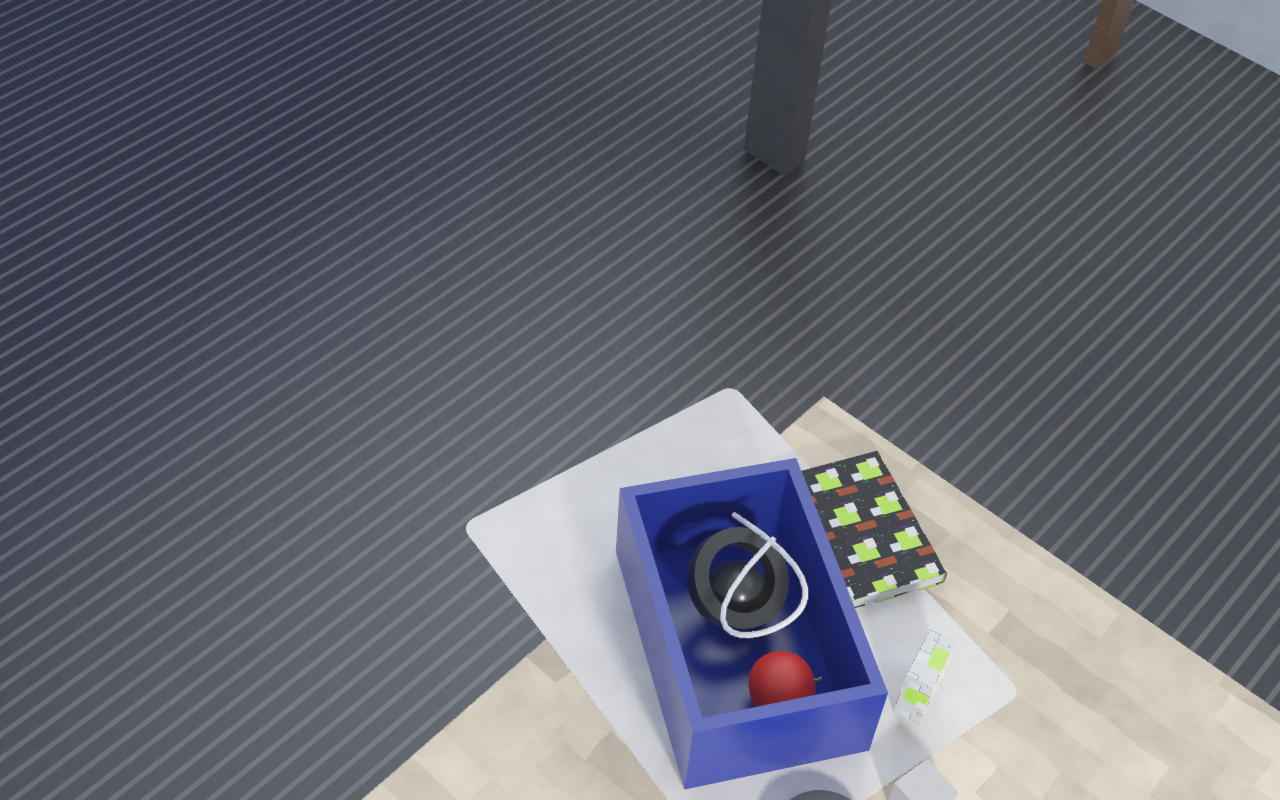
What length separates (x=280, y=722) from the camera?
251.6 cm

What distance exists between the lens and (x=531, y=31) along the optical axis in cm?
367.3

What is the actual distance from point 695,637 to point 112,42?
2.45 m

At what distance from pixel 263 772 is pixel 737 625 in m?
1.09

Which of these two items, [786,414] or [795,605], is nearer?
[795,605]

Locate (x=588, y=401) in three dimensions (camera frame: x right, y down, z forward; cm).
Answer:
(-9.6, 0.3, 296.9)

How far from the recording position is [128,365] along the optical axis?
2.97m

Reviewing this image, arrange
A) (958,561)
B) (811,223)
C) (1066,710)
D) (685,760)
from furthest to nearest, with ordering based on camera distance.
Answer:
(811,223) > (958,561) > (1066,710) > (685,760)

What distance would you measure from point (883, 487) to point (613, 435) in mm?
1107

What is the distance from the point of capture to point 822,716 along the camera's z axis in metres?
1.58

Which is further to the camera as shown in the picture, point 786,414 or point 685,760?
point 786,414

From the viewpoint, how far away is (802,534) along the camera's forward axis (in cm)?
173.5

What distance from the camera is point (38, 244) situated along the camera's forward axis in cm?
316.3

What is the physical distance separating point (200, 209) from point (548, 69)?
0.84 m

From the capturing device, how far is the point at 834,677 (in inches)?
67.00

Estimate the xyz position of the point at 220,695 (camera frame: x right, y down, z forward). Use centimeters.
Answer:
(-66.7, 47.0, 254.2)

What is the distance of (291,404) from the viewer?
2.93 metres
